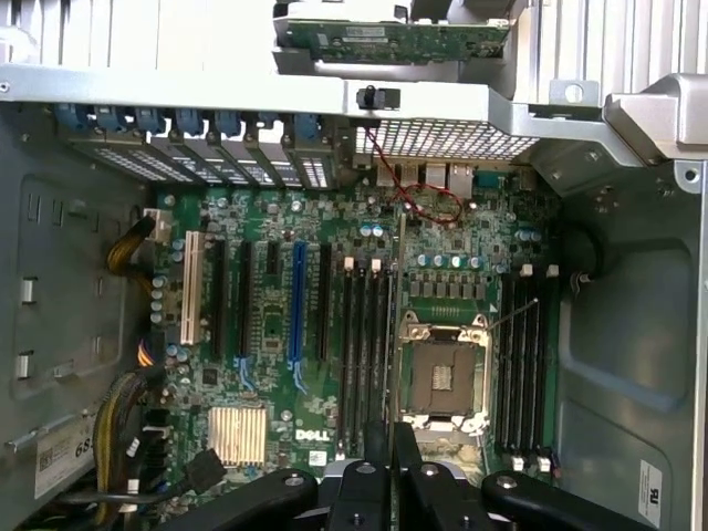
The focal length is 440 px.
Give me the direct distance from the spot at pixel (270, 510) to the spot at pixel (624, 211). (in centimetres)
27.1 cm
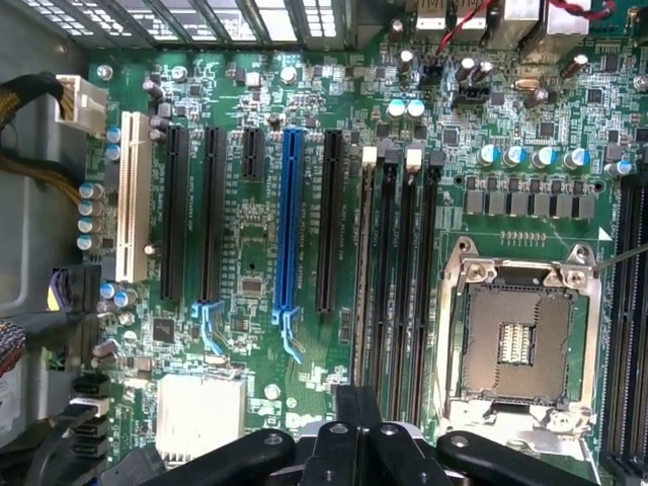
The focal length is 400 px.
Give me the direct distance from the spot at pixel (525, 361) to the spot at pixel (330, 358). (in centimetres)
9.8 cm
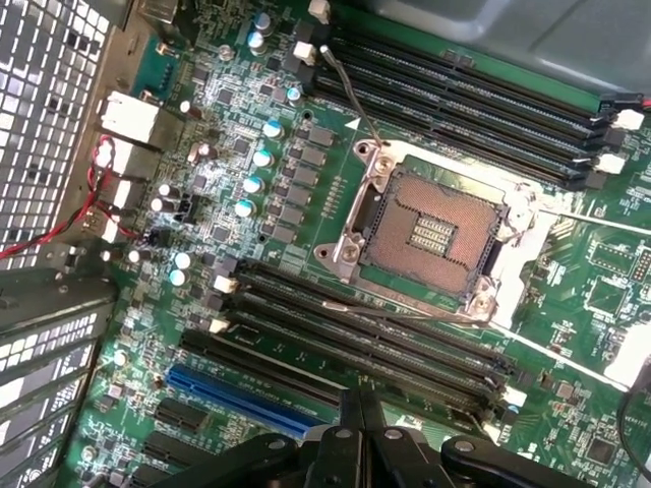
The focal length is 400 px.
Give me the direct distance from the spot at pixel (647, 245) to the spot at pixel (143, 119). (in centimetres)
24.7 cm
